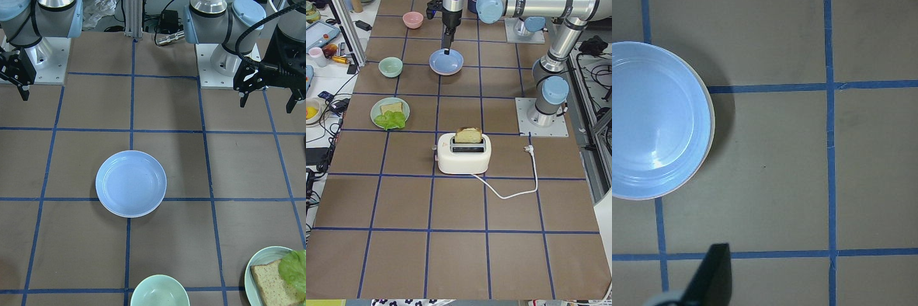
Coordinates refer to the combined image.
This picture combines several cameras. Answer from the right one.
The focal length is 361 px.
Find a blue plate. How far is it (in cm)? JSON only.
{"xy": [635, 119], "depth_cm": 49.7}
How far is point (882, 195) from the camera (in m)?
0.510
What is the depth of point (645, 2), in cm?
48.5
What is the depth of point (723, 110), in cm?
49.9
